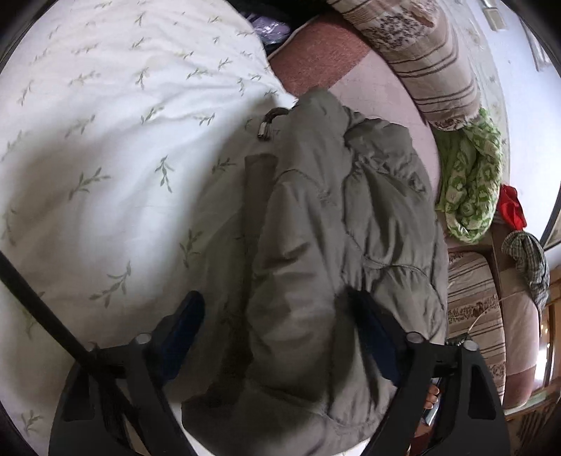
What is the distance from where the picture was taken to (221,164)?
0.519 feet

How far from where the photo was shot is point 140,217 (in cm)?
10.0

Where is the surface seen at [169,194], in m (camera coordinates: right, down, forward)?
(-0.067, -0.025, 0.118)

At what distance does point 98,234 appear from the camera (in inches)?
3.14

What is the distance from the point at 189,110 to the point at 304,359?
181 mm

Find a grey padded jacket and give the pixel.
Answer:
(337, 267)

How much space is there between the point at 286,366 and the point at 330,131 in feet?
0.511

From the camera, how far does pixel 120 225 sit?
9.0cm

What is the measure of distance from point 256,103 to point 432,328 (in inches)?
10.56

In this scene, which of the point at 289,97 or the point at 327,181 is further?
the point at 289,97

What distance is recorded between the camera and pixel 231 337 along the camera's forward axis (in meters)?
0.122

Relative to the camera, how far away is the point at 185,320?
0.085 meters

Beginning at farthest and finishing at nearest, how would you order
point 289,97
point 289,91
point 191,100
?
point 289,91
point 289,97
point 191,100

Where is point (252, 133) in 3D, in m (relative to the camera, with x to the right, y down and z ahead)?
(-0.027, -0.100, 0.194)

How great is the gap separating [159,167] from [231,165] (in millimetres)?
64

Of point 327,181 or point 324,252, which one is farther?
point 327,181

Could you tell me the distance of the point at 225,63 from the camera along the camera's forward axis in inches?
7.22

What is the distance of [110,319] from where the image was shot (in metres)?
0.074

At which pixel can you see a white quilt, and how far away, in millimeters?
[116, 147], 94 millimeters
